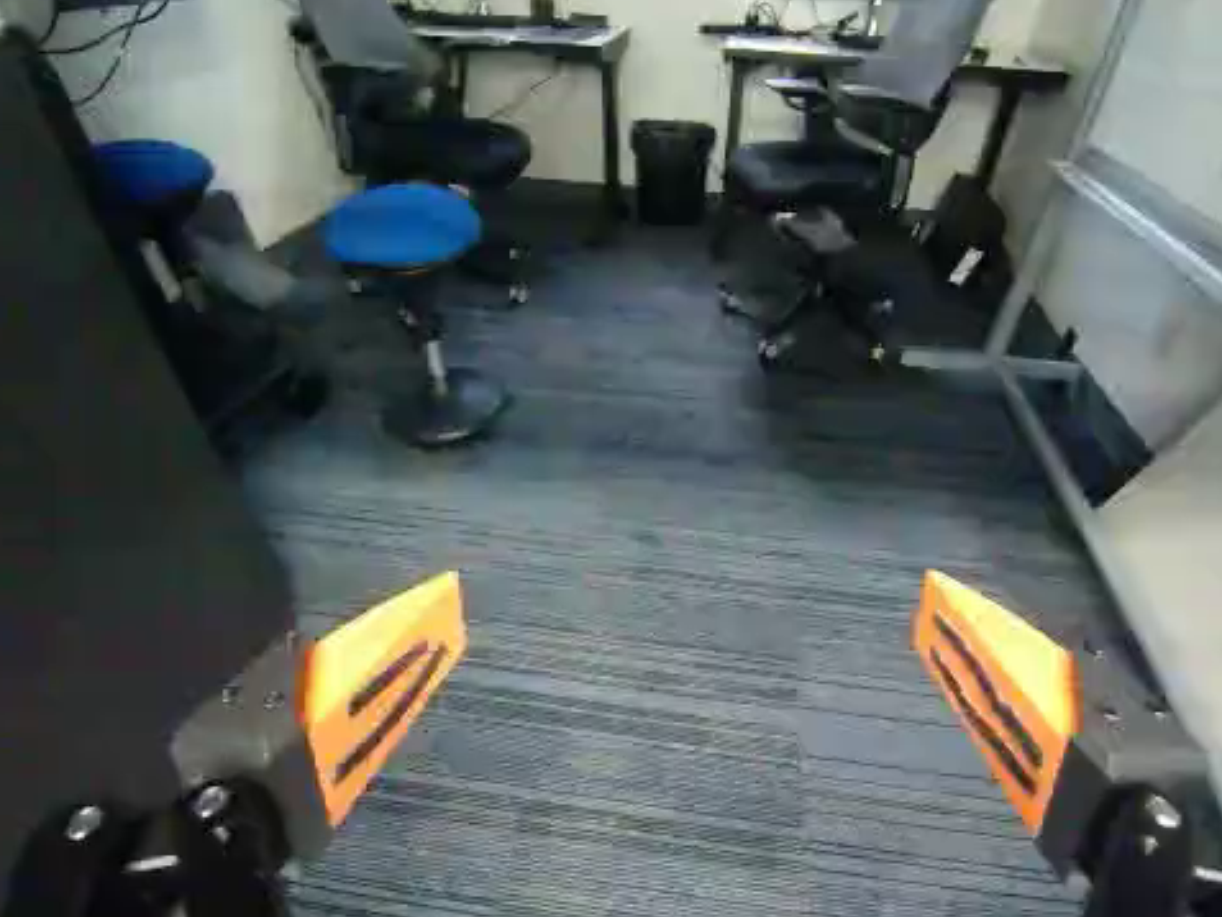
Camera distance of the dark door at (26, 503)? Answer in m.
About 0.564 m
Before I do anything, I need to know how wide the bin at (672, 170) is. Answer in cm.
About 31.9 cm
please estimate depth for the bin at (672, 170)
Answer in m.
About 2.778 m
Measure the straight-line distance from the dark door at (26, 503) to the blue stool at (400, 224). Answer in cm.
About 92.3 cm
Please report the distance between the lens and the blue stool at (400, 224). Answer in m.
About 1.313 m
